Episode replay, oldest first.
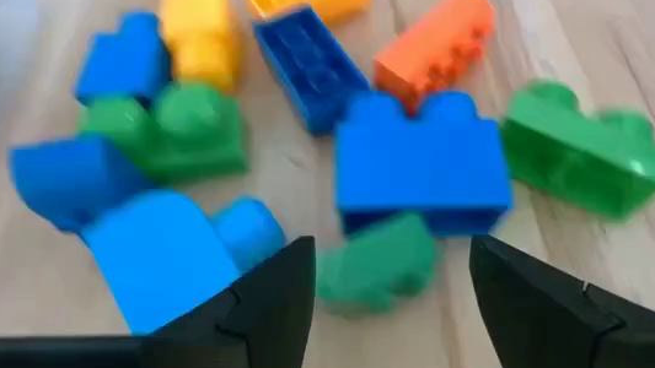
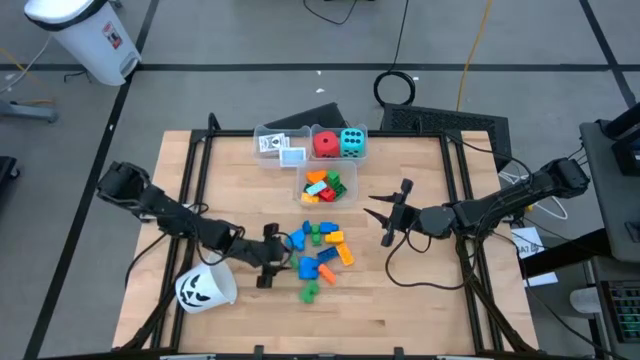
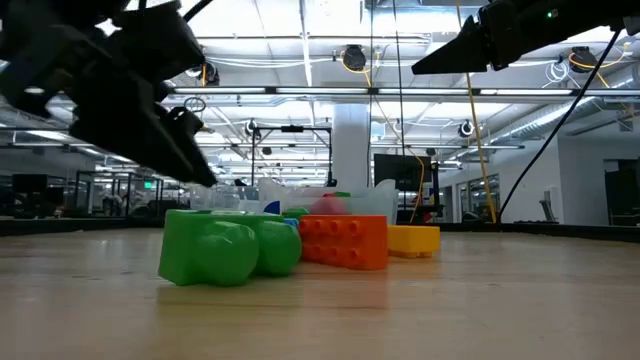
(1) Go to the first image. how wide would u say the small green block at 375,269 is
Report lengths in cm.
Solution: about 2.9 centimeters
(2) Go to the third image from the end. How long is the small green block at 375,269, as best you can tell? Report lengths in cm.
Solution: about 4.6 centimeters
